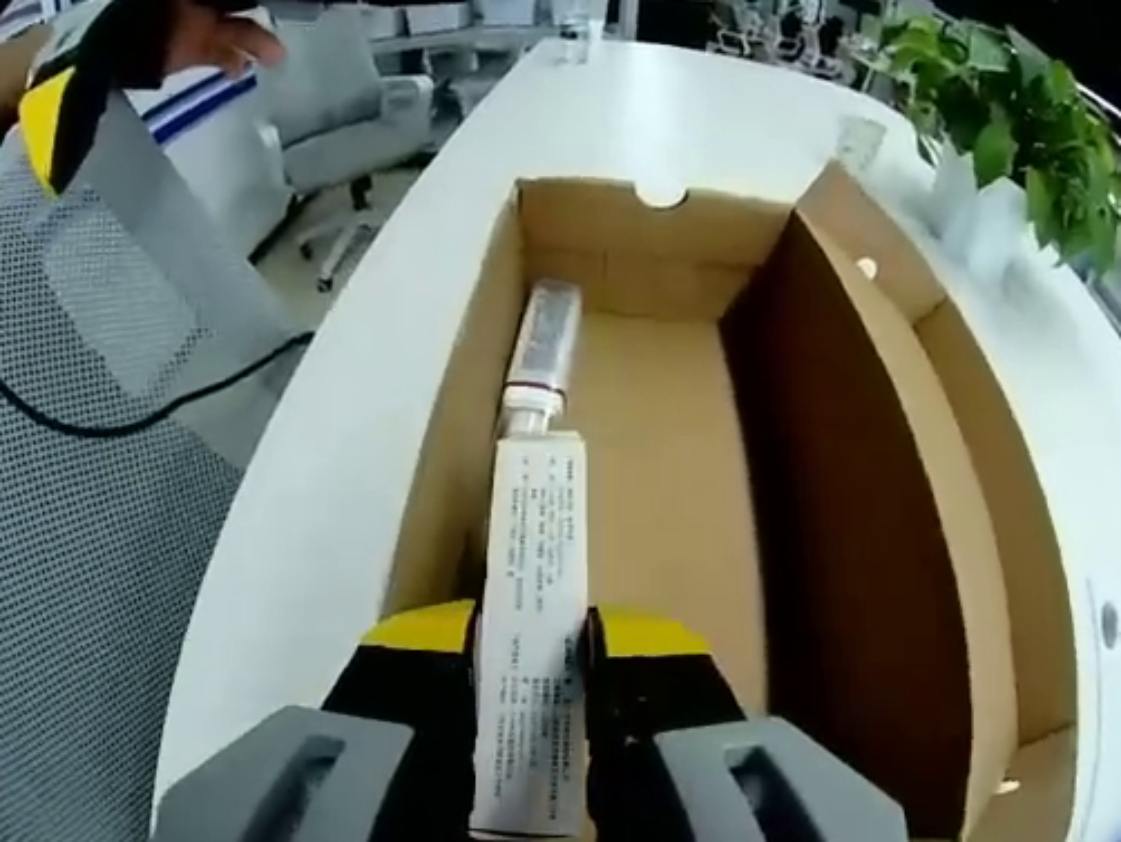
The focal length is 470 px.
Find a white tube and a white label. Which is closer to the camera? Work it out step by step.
White tube: at (539, 378), depth ≈ 21.8 cm
White label: at (528, 758), depth ≈ 8.1 cm
Compare the depths: 8.1 < 21.8
Closer to the camera: white label
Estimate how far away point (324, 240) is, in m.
1.742
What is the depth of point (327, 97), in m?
1.392
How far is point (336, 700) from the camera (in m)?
0.063
